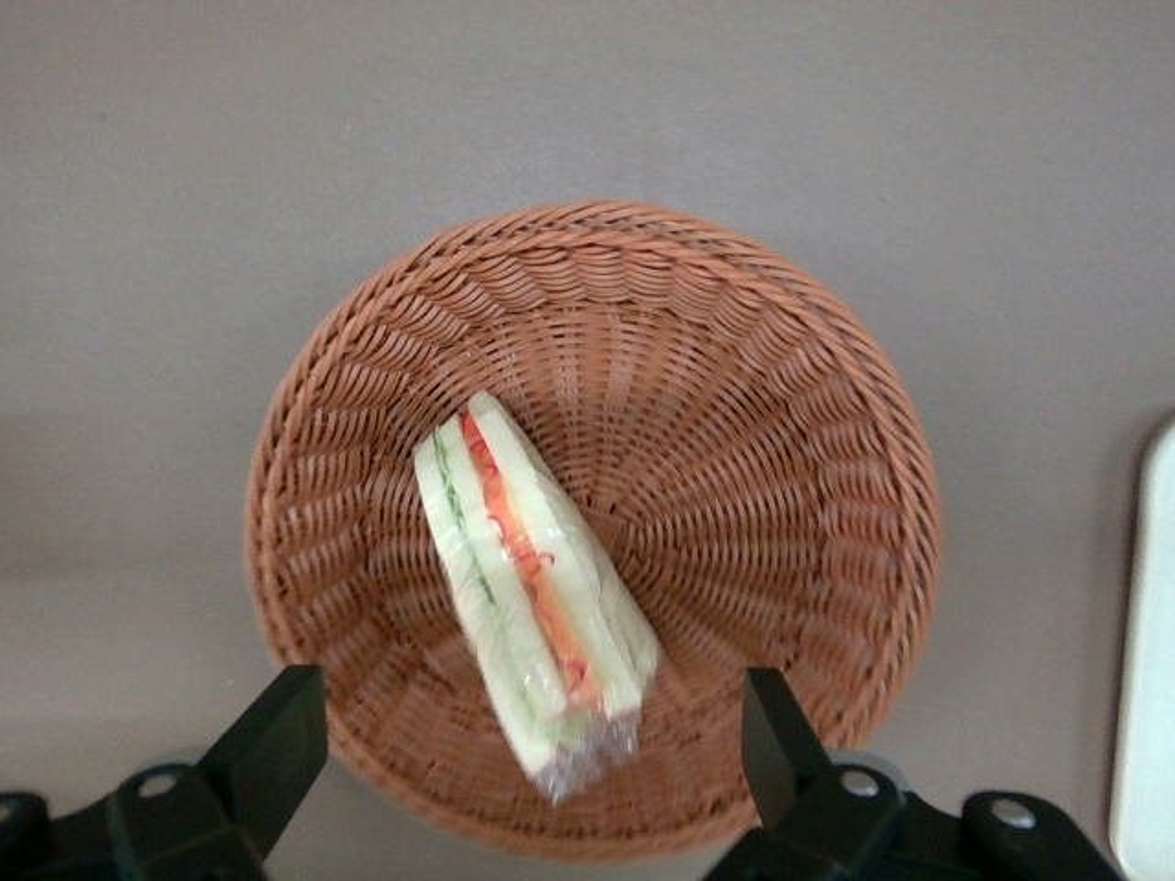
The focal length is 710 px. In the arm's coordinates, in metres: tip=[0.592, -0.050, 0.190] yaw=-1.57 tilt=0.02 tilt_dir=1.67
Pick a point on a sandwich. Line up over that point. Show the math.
Sandwich: pixel (535, 597)
Where the gripper would land: (564, 545)
Offset right in the picture ~ -0.010 m
Offset up in the picture ~ -0.016 m
Picture right, in the arm's axes = (cos(yaw), sin(yaw)) = (cos(-1.57), sin(-1.57)) = (0.001, -1.000)
Picture up, in the arm's axes = (-sin(yaw), cos(yaw)) = (1.000, 0.001)
Move = offset right * picture right + offset up * picture up = -0.010 * (0.001, -1.000) + (-0.016) * (1.000, 0.001) = (-0.016, 0.010) m
Target = tip + move = (0.592, -0.050) + (-0.016, 0.010) = (0.576, -0.040) m
Distance to move = sqrt((-0.016)**2 + 0.010**2) = 0.019 m
Already lined up (within 0.02 m)? 0.019 < 0.02, so yes
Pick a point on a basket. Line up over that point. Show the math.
Basket: pixel (770, 384)
Where the gripper would land: (564, 545)
Offset right in the picture ~ 0.091 m
Offset up in the picture ~ 0.053 m
Picture right, in the arm's axes = (cos(yaw), sin(yaw)) = (cos(-1.57), sin(-1.57)) = (0.001, -1.000)
Picture up, in the arm's axes = (-sin(yaw), cos(yaw)) = (1.000, 0.001)
Move = offset right * picture right + offset up * picture up = 0.091 * (0.001, -1.000) + 0.053 * (1.000, 0.001) = (0.053, -0.091) m
Target = tip + move = (0.592, -0.050) + (0.053, -0.091) = (0.645, -0.141) m
Distance to move = sqrt(0.053**2 + (-0.091)**2) = 0.105 m
Already lined up (within 0.02 m)? 0.105 >= 0.02, so no
